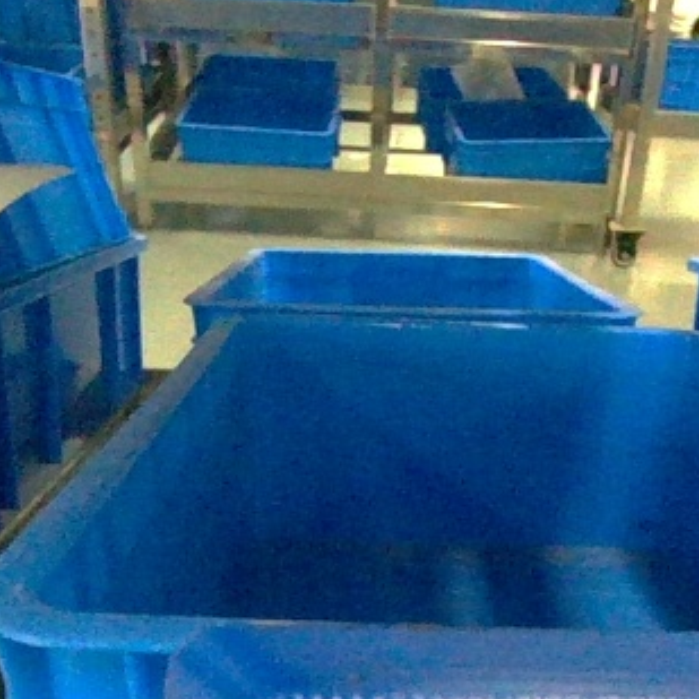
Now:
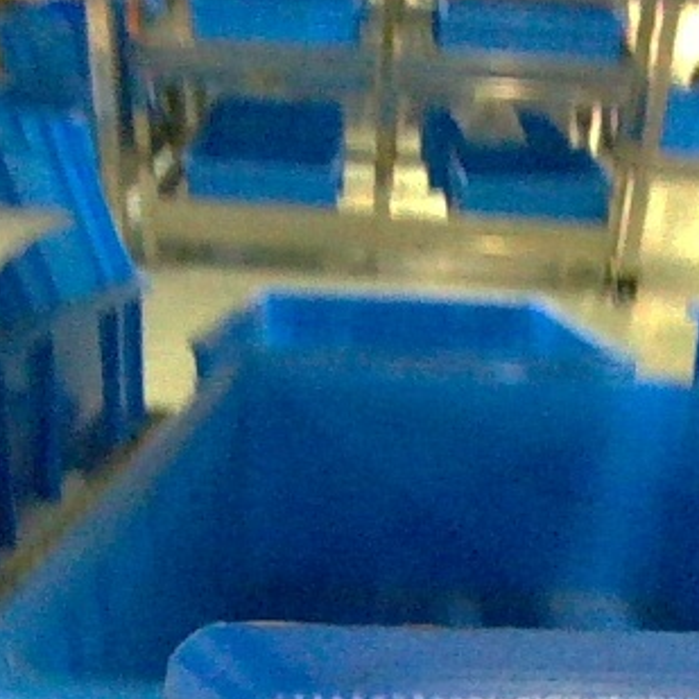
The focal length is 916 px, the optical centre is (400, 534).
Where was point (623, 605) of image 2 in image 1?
[629, 558]
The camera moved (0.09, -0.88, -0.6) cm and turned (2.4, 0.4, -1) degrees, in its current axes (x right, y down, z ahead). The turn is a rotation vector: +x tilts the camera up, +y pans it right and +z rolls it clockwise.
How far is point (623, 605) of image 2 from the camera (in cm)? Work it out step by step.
In image 1: (629, 558)
Lens distortion: small
Corrected for the turn = (629, 558) rotated by (-2.4, -0.4, 1) degrees = (622, 600)
Parallax in y = 600 - 605 = -5 px, too small to triangulate
Depth ≈ 63.5 cm
